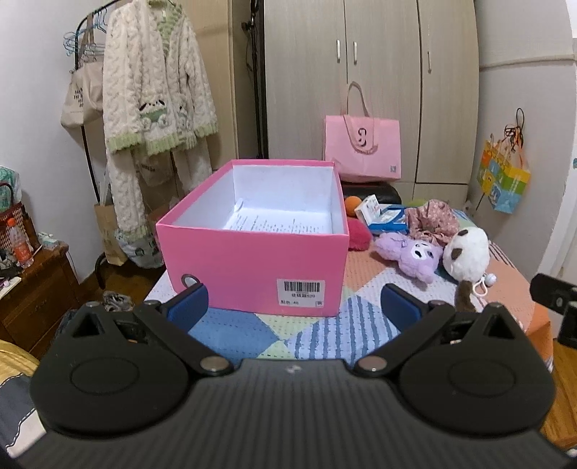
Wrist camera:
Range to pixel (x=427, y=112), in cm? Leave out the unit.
108.1

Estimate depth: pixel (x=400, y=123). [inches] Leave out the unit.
43.9

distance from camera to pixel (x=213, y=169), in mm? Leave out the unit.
1375

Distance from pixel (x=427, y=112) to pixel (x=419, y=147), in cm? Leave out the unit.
18.0

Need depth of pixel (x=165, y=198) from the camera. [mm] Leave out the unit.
1387

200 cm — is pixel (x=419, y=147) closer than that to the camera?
yes

